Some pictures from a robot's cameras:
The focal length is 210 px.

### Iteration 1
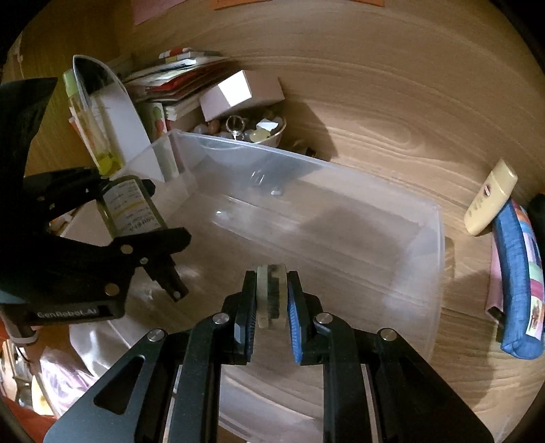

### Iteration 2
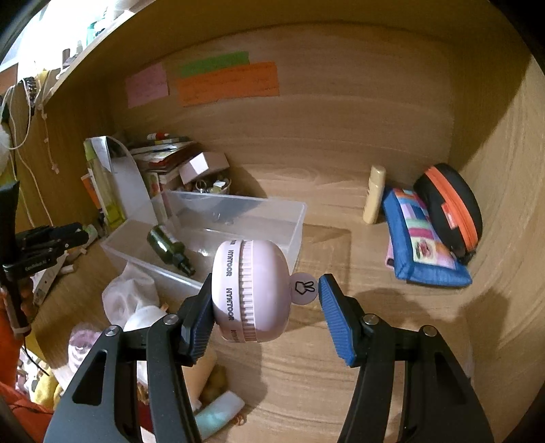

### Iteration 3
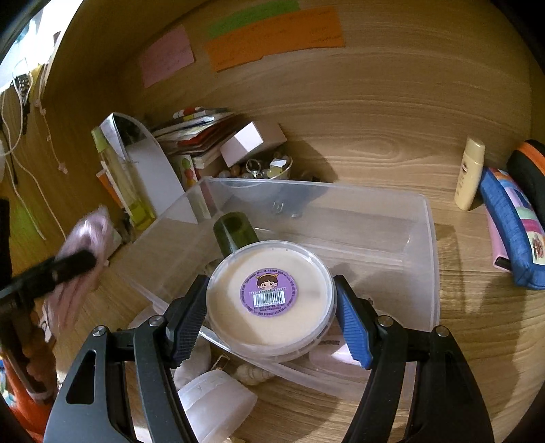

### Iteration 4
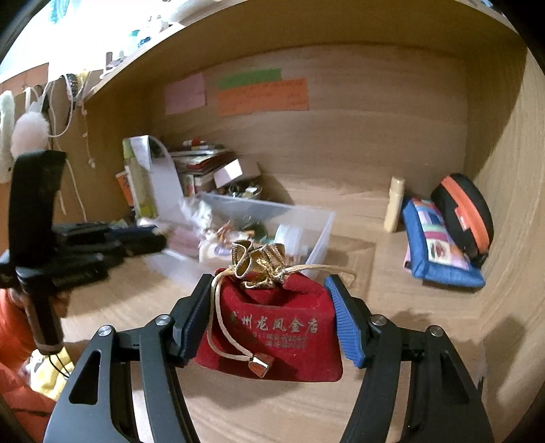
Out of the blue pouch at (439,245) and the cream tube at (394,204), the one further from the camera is the cream tube.
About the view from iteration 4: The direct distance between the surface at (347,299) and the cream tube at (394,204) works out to 29.5cm.
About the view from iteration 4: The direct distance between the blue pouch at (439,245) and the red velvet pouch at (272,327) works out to 25.0cm.
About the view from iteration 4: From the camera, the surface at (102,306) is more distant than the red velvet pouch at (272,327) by 15.3cm.
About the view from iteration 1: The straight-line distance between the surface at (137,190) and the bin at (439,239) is 19.9cm.
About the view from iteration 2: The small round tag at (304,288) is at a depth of 11.1cm.
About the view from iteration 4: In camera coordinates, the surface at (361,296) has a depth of 23.9cm.
